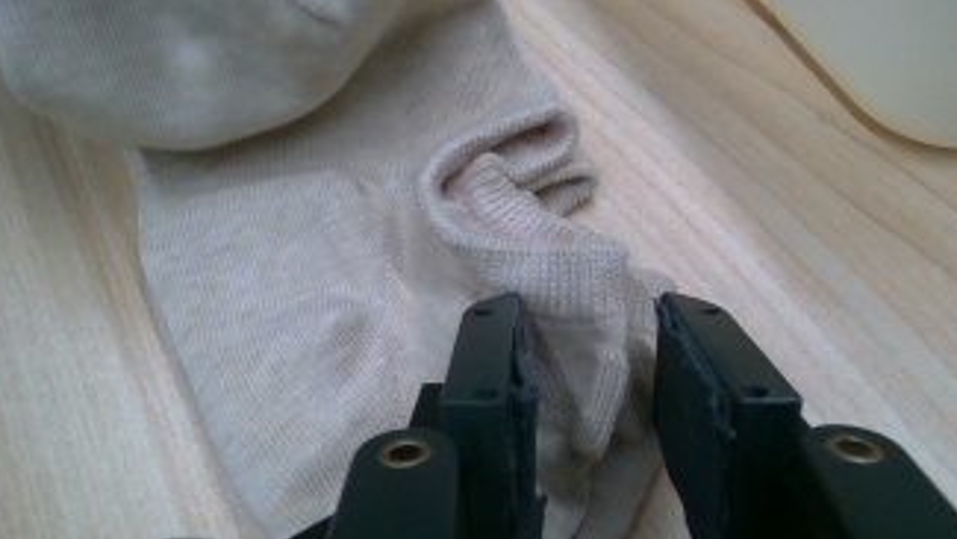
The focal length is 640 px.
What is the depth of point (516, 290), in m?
0.092
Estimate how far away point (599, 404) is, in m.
0.087
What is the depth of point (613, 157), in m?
0.139
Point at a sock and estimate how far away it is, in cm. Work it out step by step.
Pixel: (372, 192)
Endpoints: (166, 334), (567, 110)
Span in the image = √((567 - 166)² + (334 - 110)²) = 459 px
True span ≈ 8.5 cm
Distance from the camera = focal length × true span / span in the image = 640 × 8.5 / 459 = 11.9 cm
